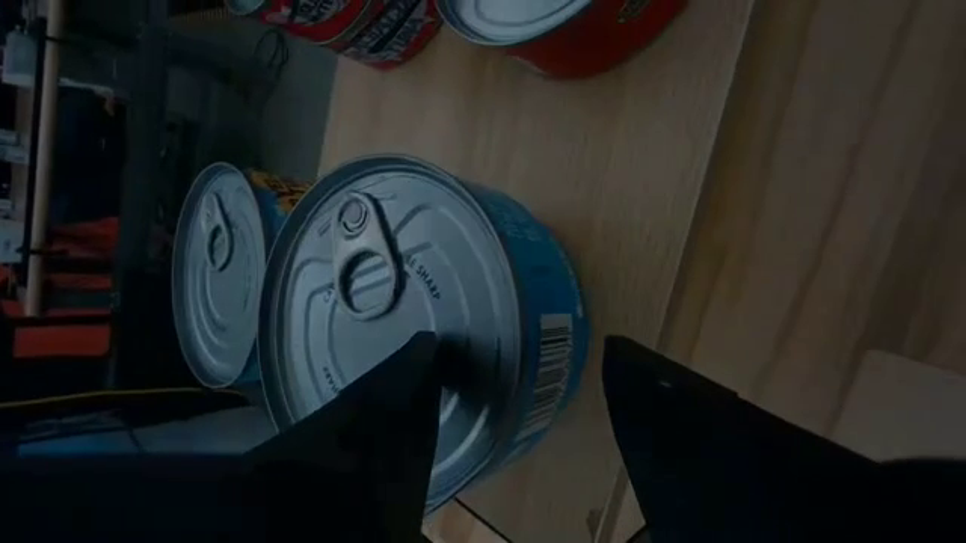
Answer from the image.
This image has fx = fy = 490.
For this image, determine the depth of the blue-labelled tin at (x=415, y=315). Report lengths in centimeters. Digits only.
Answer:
11.9
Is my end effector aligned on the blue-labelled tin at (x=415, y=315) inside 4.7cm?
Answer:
Yes.
